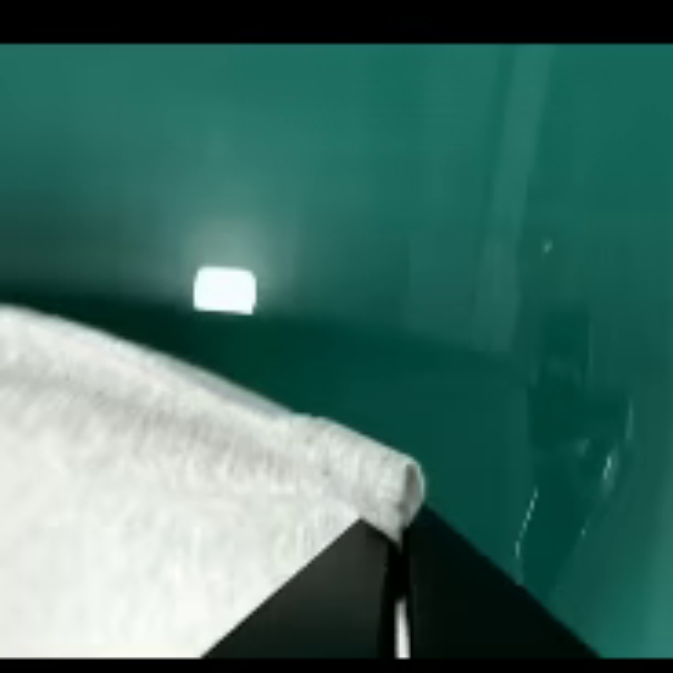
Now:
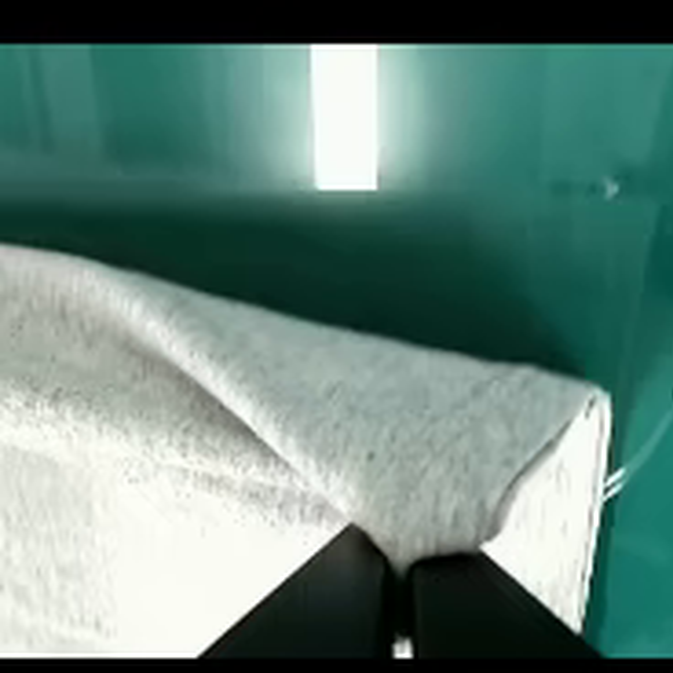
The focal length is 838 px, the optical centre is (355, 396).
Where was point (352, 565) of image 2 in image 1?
on the gripper
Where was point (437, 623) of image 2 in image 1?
on the gripper
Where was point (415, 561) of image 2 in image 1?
on the gripper
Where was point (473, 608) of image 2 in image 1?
on the gripper
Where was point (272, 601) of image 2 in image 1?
on the gripper
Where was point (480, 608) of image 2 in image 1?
on the gripper
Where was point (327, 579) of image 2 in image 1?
on the gripper
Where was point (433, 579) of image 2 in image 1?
on the gripper
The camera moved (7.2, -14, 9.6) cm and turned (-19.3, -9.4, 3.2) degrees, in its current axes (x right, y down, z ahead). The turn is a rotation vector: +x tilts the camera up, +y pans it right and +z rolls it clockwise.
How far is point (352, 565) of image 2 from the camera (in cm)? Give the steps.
Same point in image 1: it moves with the camera, so can't triangulate
Depth by eye ≈ 13.1 cm
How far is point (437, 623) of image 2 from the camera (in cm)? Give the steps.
Same point in image 1: it moves with the camera, so can't triangulate
Depth by eye ≈ 11.2 cm
